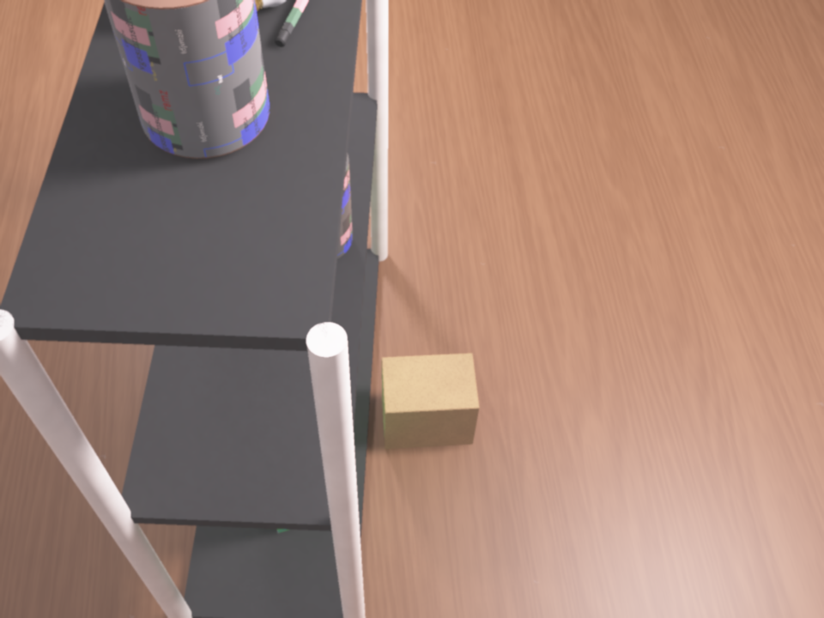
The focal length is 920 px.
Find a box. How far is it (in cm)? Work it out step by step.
Pixel: (429, 401)
Endpoints: (382, 403), (477, 398)
Size in the image = √((477 − 382)² + (403 − 398)²) = 95 px
Actual size ≈ 9.6 cm
Distance = focal length × actual size / size in the image = 920 × 9.6 / 95 = 93.0 cm
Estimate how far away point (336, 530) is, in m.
0.65
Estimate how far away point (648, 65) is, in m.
1.34
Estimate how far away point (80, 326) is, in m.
0.46
